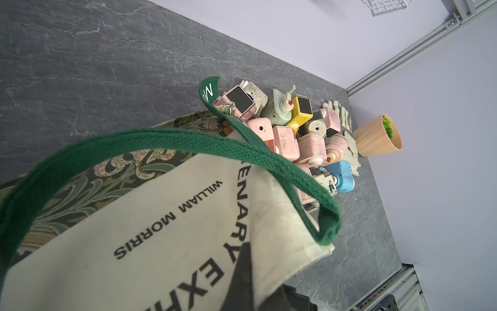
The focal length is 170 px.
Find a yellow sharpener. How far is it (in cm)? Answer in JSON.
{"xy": [302, 110], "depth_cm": 42.0}
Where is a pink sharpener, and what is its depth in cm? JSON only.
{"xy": [311, 141], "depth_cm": 40.6}
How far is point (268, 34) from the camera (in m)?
0.523
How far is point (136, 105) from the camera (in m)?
0.312
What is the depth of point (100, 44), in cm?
31.0
